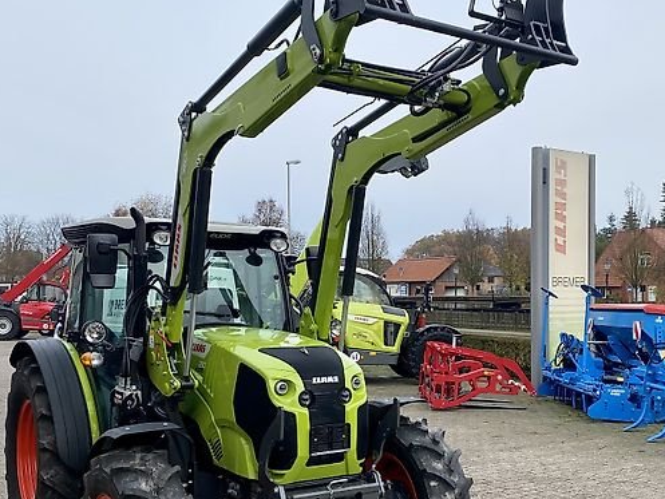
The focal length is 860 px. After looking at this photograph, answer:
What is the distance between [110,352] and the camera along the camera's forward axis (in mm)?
5386

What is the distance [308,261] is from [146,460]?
1.86 meters

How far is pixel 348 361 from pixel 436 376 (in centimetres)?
794

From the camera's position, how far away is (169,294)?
4.73 meters

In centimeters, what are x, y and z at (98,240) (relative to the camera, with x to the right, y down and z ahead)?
(-124, -5, 458)

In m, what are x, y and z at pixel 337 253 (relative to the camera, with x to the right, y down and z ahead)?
(0.03, 0.03, 5.23)

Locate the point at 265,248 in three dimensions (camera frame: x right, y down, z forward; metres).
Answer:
(-0.44, -0.01, 5.70)

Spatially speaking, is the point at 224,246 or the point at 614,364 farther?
the point at 614,364

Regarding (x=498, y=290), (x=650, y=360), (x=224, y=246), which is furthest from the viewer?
(x=498, y=290)

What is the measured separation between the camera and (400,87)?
441 cm

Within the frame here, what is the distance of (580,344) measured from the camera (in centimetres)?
1254

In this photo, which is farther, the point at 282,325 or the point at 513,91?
the point at 282,325

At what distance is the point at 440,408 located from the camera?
12140mm

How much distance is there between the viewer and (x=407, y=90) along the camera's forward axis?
4.45 meters

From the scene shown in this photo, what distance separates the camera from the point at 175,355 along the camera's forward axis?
4.80m

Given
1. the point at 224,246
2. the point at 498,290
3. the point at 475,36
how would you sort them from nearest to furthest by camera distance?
the point at 475,36 → the point at 224,246 → the point at 498,290

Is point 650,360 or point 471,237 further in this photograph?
point 471,237

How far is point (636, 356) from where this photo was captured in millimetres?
12300

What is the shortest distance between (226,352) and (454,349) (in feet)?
27.2

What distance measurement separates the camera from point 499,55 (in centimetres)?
432

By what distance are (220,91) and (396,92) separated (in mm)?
926

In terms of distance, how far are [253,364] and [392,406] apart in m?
0.89

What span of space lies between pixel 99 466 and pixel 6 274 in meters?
63.0
